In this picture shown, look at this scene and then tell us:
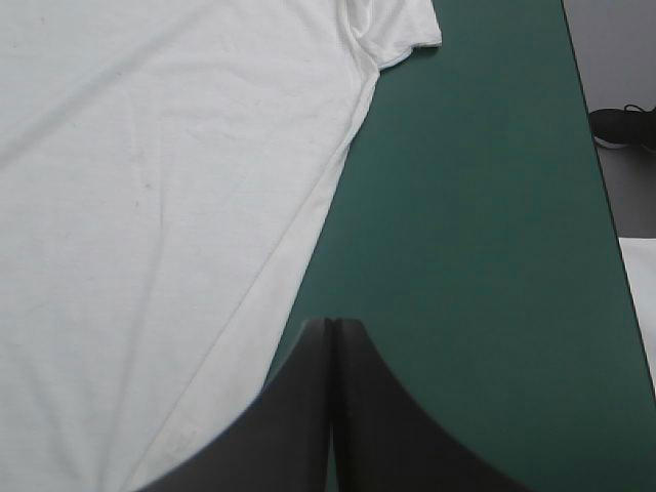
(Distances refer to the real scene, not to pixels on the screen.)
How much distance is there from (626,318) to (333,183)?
9.23 inches

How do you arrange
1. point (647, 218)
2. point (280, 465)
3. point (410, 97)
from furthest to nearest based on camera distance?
point (647, 218)
point (410, 97)
point (280, 465)

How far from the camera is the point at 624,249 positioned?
487 mm

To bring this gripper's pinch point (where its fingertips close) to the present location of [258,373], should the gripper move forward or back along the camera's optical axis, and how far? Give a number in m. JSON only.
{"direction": "forward", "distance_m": 0.204}

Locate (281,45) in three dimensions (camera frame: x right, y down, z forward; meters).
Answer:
(-0.037, -0.146, 0.419)

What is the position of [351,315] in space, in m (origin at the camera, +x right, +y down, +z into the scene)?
(0.017, 0.064, 0.348)

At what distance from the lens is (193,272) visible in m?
0.345

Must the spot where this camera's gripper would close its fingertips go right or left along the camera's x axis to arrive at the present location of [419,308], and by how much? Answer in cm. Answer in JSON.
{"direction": "right", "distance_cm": 6.4}

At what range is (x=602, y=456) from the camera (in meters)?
0.334

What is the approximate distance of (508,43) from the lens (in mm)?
448

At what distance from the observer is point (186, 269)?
0.345 m

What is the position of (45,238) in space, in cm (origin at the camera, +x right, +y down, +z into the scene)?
(-18.8, 1.1, 34.1)

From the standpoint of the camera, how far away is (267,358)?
1.084ft

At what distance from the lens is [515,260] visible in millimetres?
376

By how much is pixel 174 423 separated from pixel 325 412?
25.5cm

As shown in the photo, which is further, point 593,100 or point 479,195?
point 593,100

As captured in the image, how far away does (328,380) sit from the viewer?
0.095 meters

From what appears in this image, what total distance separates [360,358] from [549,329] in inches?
12.11

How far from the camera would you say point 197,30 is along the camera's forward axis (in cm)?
41.4

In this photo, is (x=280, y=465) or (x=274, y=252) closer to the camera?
(x=280, y=465)

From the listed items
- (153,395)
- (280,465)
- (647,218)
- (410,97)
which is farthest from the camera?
(647,218)

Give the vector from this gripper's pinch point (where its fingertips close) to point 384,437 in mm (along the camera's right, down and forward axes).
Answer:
(7, -2, -50)

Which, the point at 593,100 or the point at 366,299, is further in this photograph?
the point at 593,100

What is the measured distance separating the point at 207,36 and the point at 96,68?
89 millimetres

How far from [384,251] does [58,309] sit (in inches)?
8.65

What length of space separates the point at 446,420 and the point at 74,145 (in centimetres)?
32.0

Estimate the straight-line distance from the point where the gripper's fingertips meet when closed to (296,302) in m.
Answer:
0.227
